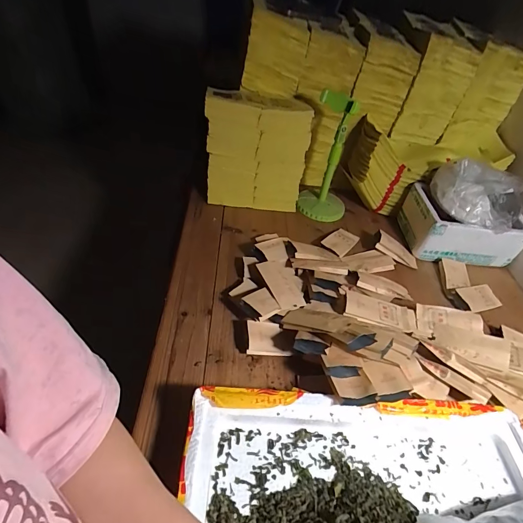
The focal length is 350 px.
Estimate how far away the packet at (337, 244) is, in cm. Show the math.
Edges: (329, 234), (351, 249)
True size: about 6.1 cm
Size in the image = sqrt((351 - 329)^2 + (249 - 234)^2) = 27 px
Distance from the camera = focal length * true size / size in the image = 350 * 6.1 / 27 = 79.1 cm
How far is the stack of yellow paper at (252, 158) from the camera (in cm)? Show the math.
Edges: (258, 94), (258, 209)
True size: about 27.0 cm
Size in the image = 209 - 94 = 115 px
Distance from the camera = focal length * true size / size in the image = 350 * 27.0 / 115 = 82.2 cm
